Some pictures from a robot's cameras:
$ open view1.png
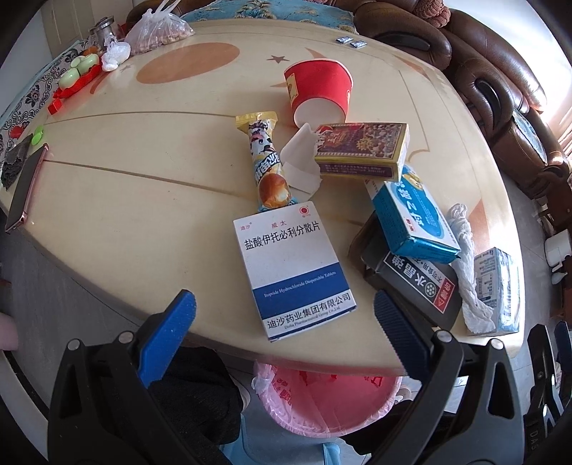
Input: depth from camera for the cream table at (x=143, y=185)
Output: 18.0 cm
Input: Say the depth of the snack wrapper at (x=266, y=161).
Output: 16.4 cm
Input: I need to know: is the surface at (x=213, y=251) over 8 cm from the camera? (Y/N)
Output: Y
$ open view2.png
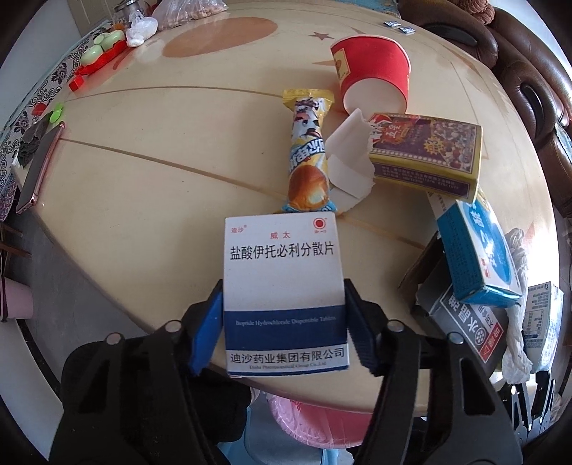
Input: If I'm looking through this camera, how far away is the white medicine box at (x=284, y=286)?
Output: 10.4 cm
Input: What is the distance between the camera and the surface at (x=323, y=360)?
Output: 9.1 cm
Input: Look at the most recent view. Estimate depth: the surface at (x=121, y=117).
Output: 18.4 cm
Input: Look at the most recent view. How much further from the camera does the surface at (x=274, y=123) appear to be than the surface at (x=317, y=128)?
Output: 4.0 cm
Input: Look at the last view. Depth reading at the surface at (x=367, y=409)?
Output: 10.1 cm
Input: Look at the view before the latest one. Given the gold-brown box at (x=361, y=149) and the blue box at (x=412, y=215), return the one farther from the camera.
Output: the gold-brown box
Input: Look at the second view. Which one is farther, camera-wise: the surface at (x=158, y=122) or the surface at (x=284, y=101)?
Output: the surface at (x=158, y=122)
